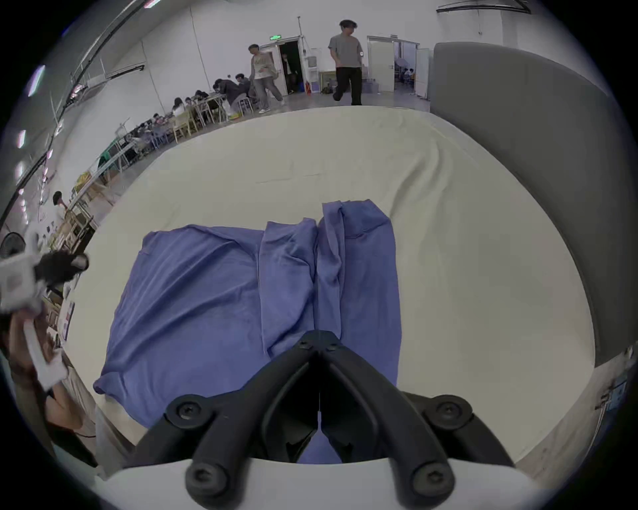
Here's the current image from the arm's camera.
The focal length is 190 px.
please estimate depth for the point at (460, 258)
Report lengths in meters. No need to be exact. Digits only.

0.25

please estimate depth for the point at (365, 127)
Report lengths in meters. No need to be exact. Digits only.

0.61

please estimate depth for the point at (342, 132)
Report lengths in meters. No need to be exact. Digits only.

0.58

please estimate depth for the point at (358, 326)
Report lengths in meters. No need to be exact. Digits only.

0.21

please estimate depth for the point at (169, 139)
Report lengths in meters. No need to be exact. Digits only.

3.96

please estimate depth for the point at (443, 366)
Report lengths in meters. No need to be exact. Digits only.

0.17

